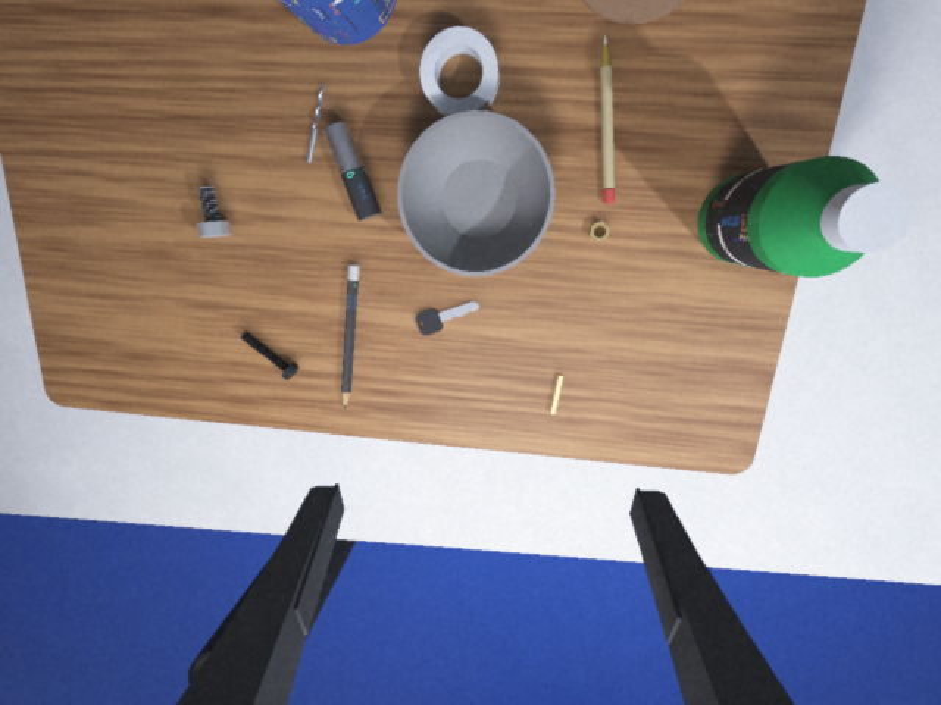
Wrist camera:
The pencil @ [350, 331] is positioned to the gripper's left.
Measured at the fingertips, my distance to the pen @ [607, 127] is 30.0 cm.
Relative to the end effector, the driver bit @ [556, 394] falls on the right.
